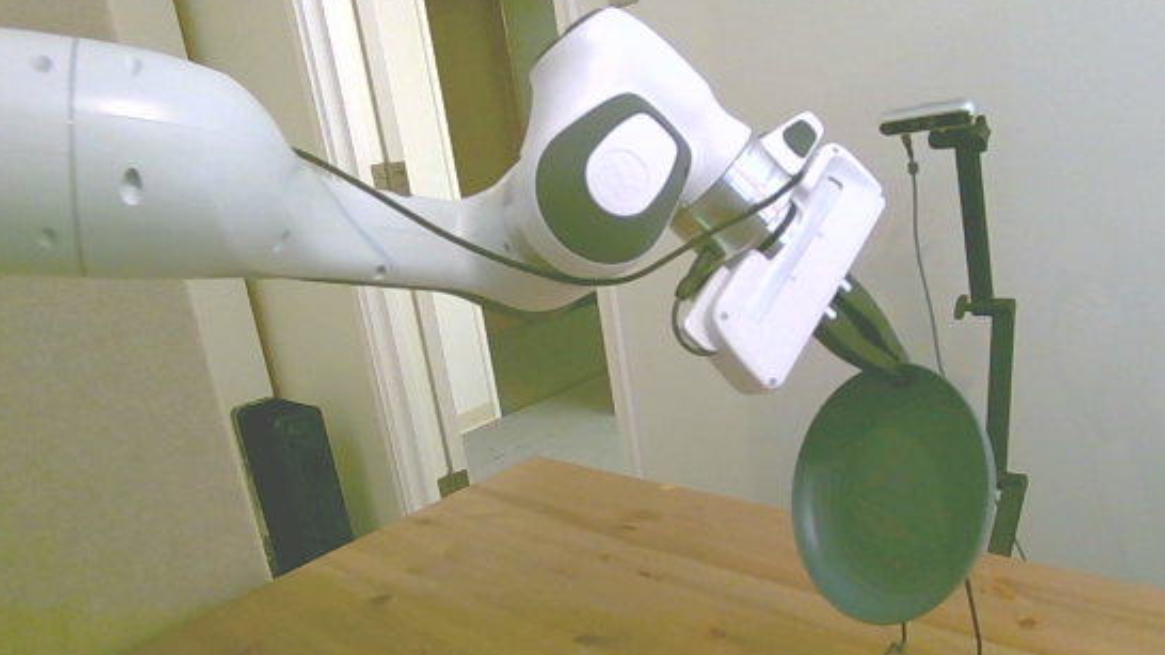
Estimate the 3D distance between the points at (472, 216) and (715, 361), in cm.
18.9
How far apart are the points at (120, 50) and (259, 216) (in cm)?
8.8
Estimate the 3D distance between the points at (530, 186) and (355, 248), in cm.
12.2
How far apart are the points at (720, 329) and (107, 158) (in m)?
0.34
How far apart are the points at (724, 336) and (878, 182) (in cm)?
18.9
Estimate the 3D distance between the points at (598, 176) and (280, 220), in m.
0.17
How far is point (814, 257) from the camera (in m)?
0.59
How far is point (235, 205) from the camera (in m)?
0.39
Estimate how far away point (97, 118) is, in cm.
35.2
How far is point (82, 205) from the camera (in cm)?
35.6
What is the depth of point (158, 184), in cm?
36.6
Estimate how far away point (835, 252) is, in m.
0.60
